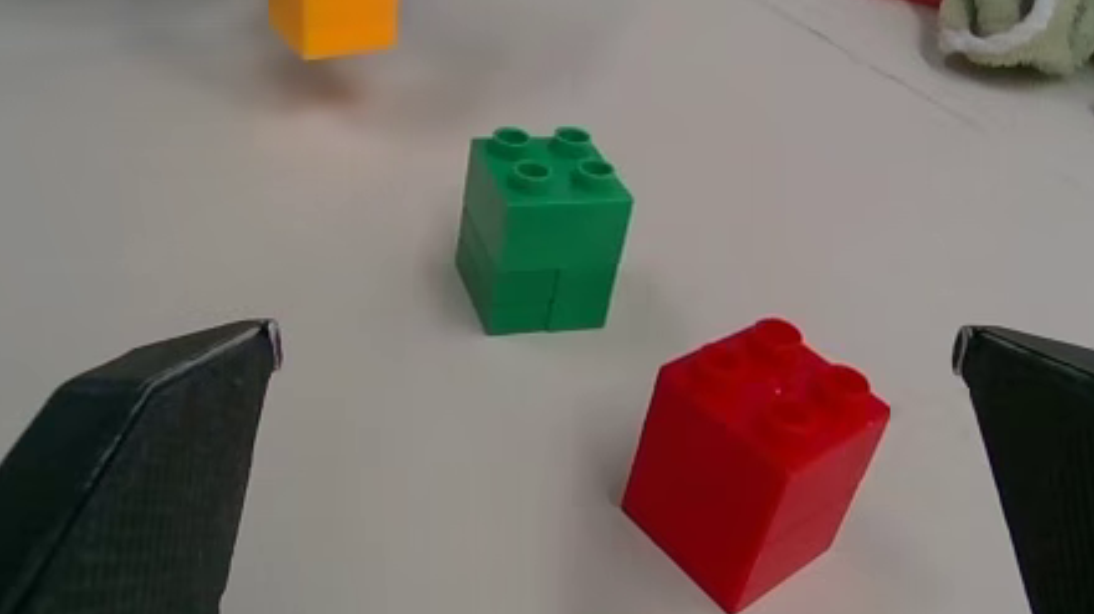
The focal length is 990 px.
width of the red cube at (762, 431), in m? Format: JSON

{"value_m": 0.048}

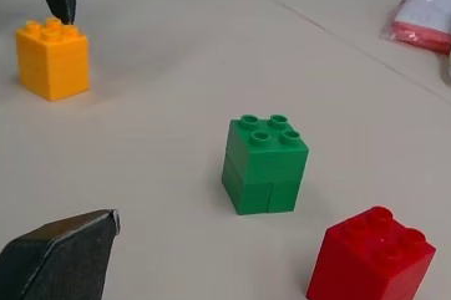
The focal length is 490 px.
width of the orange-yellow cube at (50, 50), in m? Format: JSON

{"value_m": 0.041}

